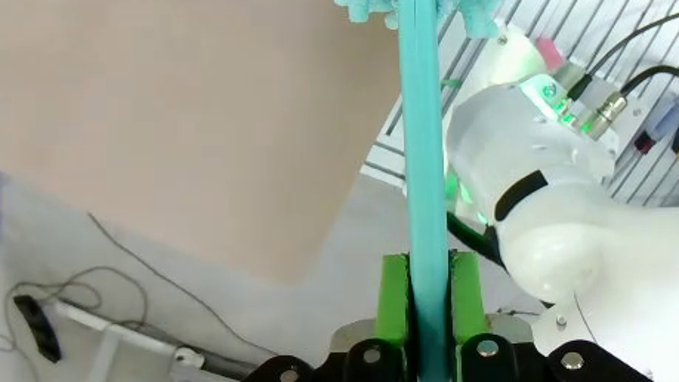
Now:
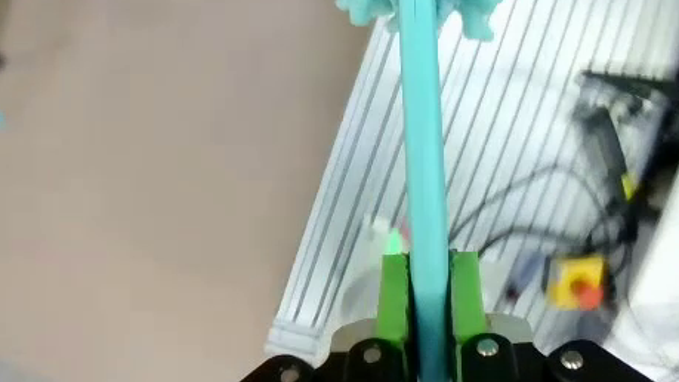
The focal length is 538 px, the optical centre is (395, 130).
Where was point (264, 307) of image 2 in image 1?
[375, 108]
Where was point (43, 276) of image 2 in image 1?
[68, 49]
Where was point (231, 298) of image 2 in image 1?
[332, 91]
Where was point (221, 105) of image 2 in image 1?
out of view
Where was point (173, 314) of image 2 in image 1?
[247, 109]
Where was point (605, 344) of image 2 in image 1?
out of view
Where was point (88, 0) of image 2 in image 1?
out of view
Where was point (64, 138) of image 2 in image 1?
out of view
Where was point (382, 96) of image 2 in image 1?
out of view
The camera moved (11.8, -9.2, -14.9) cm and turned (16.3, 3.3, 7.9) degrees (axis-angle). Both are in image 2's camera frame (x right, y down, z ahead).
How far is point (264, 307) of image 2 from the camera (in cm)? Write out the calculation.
In image 1: (375, 108)
Lens distortion: too large to triangulate
Depth ≈ 60.0 cm
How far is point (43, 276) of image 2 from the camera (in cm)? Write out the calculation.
In image 1: (68, 49)
Lens distortion: too large to triangulate
Depth ≈ 54.1 cm
